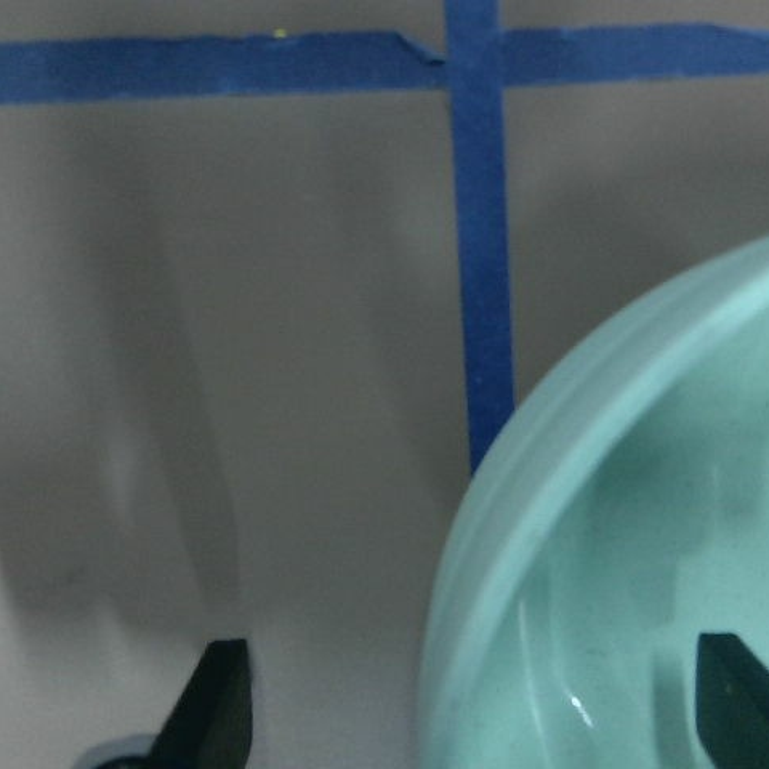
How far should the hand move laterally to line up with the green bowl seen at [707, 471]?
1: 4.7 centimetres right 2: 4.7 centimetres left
1
